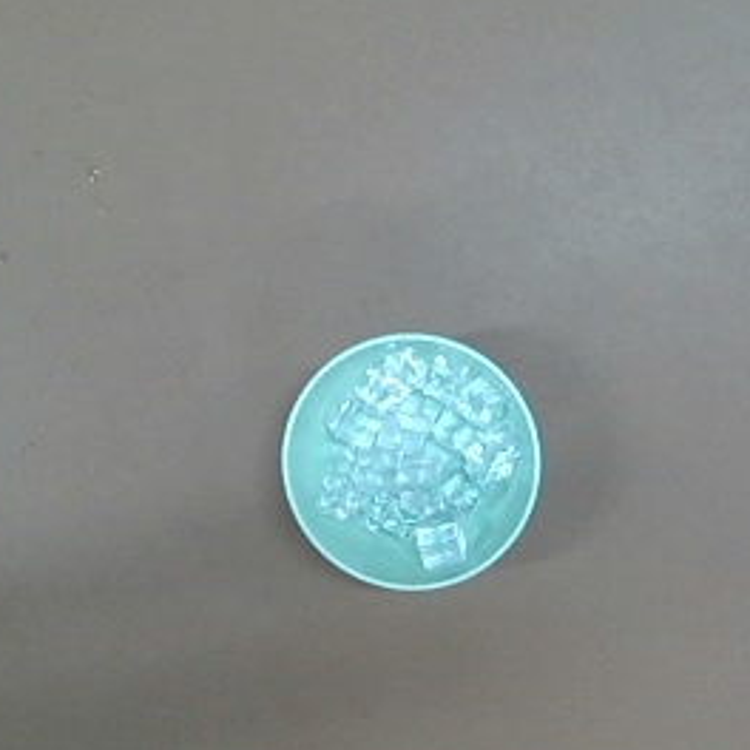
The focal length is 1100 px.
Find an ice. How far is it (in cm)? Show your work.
Location: (416, 458)
Endpoints: (374, 533), (465, 365)
Size in the image = sqrt((465 - 374)^2 + (533 - 365)^2) = 191 px
Real size ≈ 10.3 cm
Depth = focal length * real size / size in the image = 1100 * 10.3 / 191 = 59.3 cm
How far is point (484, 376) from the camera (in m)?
0.570
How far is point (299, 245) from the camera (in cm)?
59.8
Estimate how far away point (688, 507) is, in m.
0.621
